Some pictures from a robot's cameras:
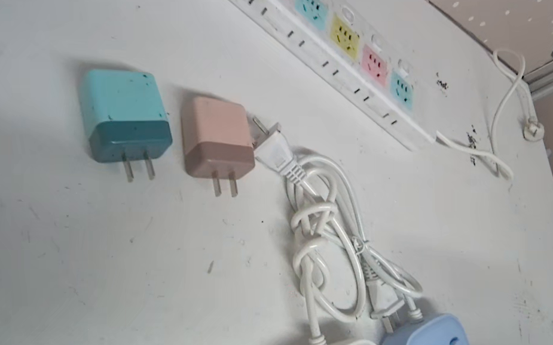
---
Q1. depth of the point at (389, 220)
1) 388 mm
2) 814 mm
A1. 1

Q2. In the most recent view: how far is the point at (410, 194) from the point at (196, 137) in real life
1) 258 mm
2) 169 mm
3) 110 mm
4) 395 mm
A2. 1

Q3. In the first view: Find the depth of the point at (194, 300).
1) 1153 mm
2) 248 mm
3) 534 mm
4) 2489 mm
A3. 2

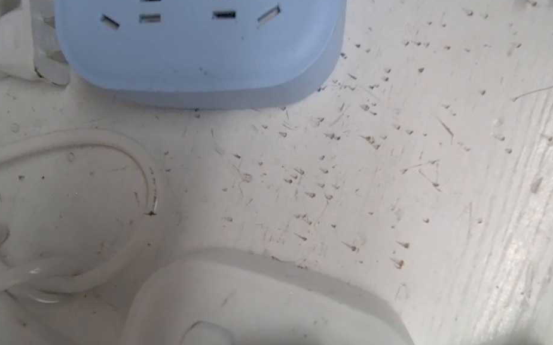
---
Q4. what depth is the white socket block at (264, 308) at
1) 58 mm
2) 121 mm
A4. 2

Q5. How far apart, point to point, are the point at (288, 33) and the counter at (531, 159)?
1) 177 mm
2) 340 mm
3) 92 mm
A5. 3

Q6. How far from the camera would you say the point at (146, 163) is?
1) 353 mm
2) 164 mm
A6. 2

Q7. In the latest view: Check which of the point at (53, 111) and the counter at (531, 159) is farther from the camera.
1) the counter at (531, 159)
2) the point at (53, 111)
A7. 2

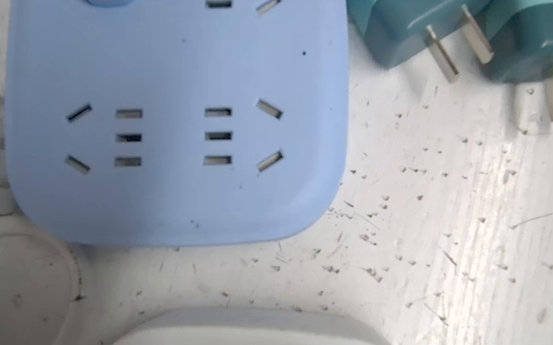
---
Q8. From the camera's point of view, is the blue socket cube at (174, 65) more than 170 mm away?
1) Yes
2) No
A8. 2

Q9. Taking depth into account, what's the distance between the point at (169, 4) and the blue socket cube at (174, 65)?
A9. 17 mm

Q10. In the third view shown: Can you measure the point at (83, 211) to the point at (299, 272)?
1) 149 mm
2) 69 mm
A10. 2

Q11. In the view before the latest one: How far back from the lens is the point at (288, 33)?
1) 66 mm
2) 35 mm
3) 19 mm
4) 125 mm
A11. 4

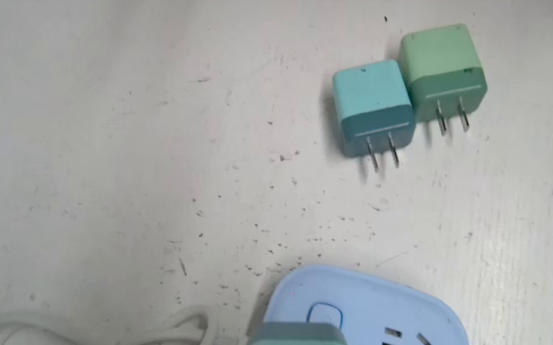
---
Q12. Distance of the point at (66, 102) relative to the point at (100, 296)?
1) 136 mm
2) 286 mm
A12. 1

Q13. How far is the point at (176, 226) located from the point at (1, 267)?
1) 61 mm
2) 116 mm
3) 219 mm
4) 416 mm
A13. 2

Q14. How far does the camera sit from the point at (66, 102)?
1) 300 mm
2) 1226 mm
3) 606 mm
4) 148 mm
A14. 1

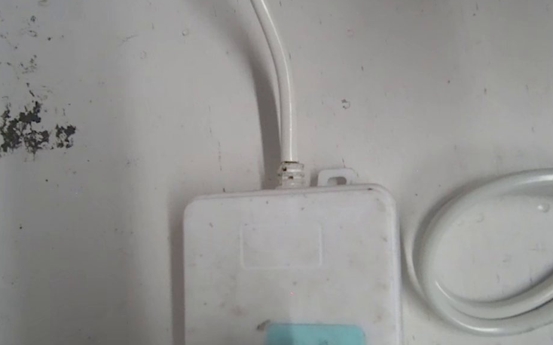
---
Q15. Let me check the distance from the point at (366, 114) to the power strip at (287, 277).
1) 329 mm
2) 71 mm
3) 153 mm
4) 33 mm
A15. 2

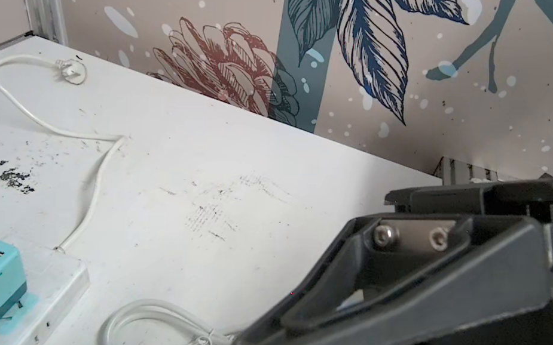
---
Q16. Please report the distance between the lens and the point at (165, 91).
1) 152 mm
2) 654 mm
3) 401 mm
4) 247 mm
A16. 2

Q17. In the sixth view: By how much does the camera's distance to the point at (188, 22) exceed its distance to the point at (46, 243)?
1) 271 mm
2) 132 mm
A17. 1

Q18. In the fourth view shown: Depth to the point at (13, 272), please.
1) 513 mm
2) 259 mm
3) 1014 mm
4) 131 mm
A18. 2

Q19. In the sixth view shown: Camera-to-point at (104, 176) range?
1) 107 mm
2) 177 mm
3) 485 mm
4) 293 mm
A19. 3

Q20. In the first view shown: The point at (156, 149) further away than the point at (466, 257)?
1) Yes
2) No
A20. 2

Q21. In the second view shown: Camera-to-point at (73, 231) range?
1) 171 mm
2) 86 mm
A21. 1

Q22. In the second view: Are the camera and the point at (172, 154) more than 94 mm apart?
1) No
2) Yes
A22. 2

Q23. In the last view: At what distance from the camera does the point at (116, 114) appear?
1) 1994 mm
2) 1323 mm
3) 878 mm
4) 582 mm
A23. 4

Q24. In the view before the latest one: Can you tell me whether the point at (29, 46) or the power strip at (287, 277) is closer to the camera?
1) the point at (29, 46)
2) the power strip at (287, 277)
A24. 2

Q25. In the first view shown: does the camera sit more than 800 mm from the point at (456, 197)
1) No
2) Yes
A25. 1

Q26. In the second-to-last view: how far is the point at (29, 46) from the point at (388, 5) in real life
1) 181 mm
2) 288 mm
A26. 1

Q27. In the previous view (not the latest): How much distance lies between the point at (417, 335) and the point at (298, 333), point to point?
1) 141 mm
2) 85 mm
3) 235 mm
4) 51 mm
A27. 4

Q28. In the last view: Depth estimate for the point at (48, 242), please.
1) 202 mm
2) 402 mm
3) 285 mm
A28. 2

